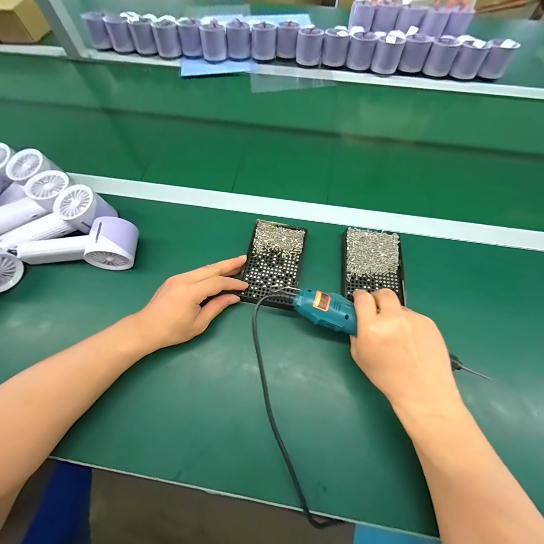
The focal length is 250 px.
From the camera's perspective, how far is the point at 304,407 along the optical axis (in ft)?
1.055

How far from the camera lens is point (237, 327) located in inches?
14.31

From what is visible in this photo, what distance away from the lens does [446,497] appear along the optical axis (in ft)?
0.798

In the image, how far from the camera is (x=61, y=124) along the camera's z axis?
37.81 inches

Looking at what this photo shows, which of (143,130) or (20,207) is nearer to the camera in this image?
(20,207)

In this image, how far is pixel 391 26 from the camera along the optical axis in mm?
729

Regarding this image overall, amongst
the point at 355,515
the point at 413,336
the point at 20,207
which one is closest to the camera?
the point at 413,336

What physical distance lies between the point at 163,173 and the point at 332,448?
2.945ft

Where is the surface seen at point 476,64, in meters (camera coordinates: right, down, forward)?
(0.501, -0.509, 0.616)

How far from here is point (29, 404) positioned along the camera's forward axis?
269 millimetres

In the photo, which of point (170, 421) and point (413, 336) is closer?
point (413, 336)

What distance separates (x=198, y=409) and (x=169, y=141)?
30.62 inches

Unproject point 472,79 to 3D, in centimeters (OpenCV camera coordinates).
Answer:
(51.1, -49.2, 64.1)

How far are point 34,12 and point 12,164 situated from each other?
62.6 centimetres

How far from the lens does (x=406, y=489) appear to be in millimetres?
272

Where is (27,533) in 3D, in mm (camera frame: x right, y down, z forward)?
(-547, 586, 563)

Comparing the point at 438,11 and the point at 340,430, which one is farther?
the point at 438,11

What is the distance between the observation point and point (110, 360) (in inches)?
11.50

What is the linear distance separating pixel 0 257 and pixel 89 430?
0.281m

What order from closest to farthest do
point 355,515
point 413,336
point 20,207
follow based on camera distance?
point 413,336, point 355,515, point 20,207

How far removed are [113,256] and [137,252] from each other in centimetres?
4.4

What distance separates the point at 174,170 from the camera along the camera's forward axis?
0.867 meters

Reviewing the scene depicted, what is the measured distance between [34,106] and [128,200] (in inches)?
32.55
